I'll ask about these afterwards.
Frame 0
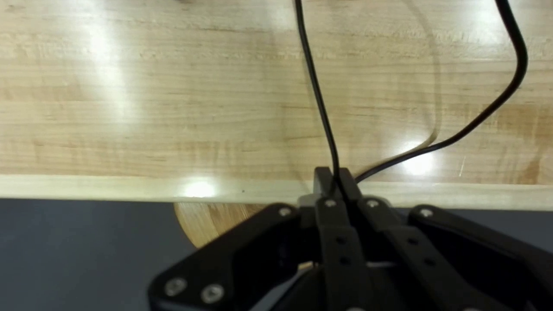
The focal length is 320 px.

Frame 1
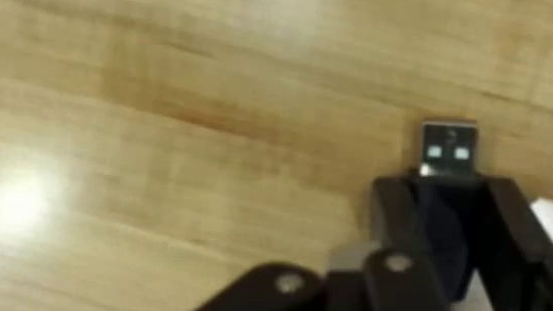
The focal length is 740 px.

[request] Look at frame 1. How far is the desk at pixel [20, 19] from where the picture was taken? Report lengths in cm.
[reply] 17 cm
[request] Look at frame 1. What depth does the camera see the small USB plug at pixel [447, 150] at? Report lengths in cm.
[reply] 16 cm
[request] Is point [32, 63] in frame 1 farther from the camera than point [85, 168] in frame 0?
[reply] No
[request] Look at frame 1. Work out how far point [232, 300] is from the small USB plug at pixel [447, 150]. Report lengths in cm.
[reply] 7 cm
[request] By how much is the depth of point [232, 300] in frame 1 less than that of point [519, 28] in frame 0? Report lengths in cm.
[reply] 7 cm
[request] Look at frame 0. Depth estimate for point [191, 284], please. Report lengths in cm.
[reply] 8 cm
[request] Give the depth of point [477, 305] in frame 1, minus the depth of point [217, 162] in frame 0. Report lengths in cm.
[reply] -4 cm
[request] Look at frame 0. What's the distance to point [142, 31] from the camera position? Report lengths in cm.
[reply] 19 cm
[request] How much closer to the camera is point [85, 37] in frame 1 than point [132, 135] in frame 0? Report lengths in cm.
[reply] 4 cm
